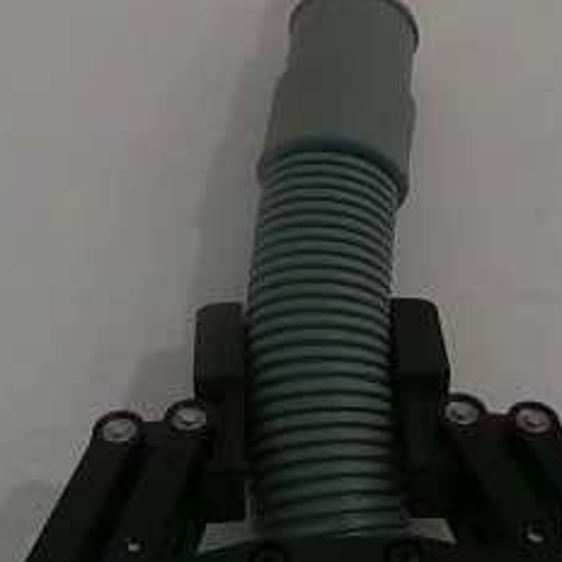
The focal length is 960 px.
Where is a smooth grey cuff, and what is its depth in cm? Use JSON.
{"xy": [345, 95], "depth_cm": 15.9}
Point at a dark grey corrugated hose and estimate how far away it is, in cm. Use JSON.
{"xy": [323, 279], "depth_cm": 14.7}
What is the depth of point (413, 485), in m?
0.14
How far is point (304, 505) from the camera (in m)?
0.14
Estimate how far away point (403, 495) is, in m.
0.14
